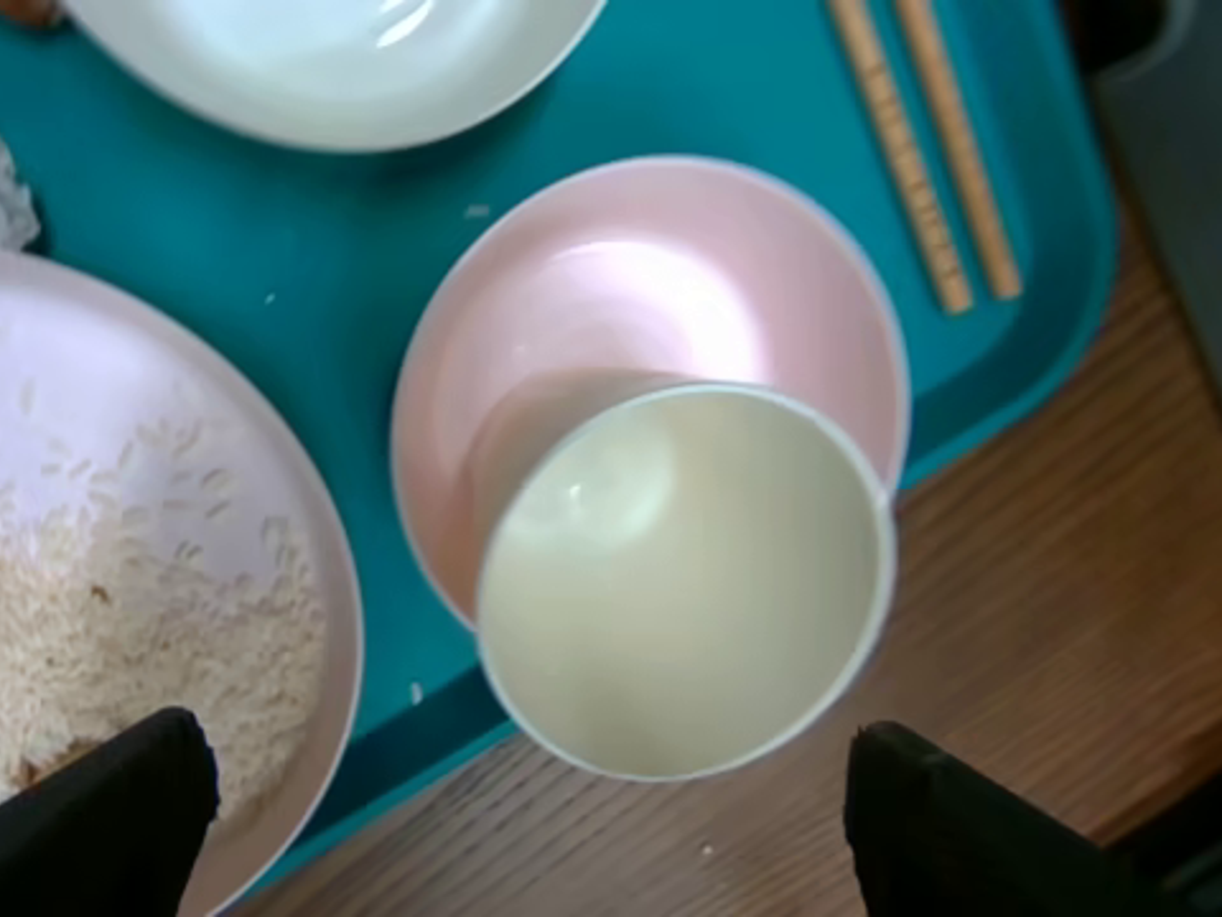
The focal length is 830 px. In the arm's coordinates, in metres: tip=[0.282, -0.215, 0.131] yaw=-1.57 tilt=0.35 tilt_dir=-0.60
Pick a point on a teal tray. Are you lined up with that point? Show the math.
Teal tray: at (288, 245)
Going straight down, the gripper lands at: (469, 613)
Gap right in the image ~ -0.034 m
Gap up in the image ~ 0.066 m
Image right, in the arm's axes = (cos(yaw), sin(yaw)) = (cos(-1.57), sin(-1.57)) = (0.001, -1.000)
Image up, in the arm's axes = (-sin(yaw), cos(yaw)) = (1.000, 0.001)
Move = gap right * image right + gap up * image up = -0.034 * (0.001, -1.000) + 0.066 * (1.000, 0.001) = (0.066, 0.034) m
Target = tip + move = (0.282, -0.215) + (0.066, 0.034) = (0.348, -0.181) m
Distance to move = sqrt(0.066**2 + 0.034**2) = 0.074 m
Lined up (within 0.02 m)? 0.074 >= 0.02, so no
